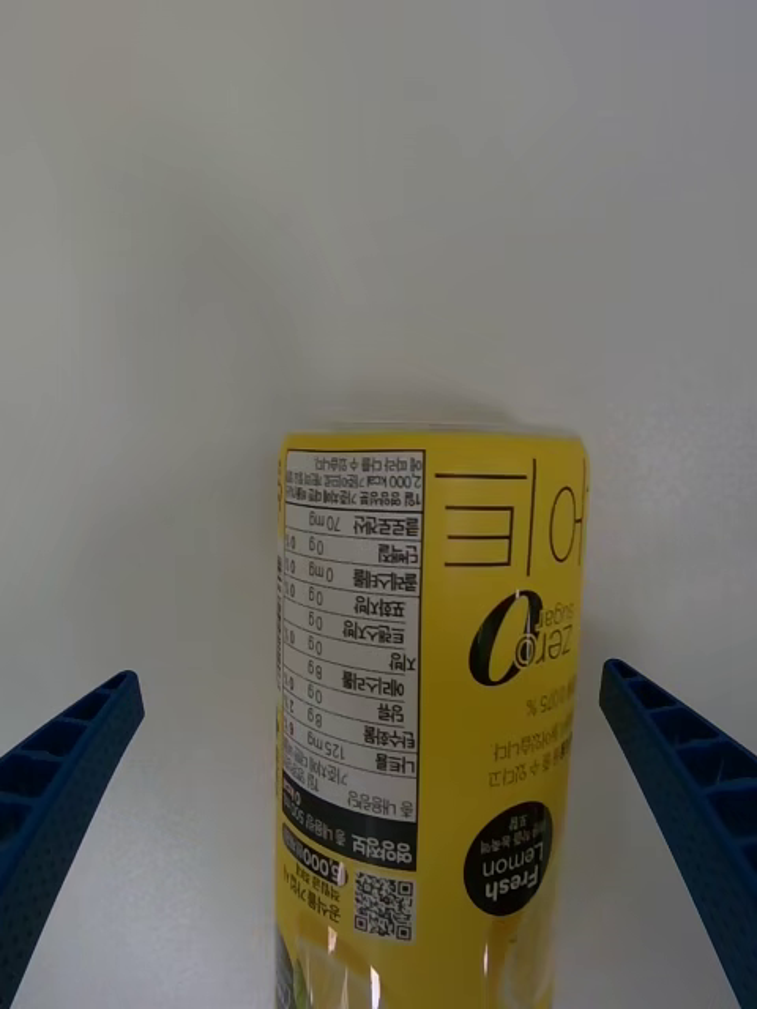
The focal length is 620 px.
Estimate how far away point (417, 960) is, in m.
0.112
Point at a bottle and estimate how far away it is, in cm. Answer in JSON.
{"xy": [425, 710], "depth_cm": 10.6}
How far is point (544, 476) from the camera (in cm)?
10.7
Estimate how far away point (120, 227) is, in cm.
16.5
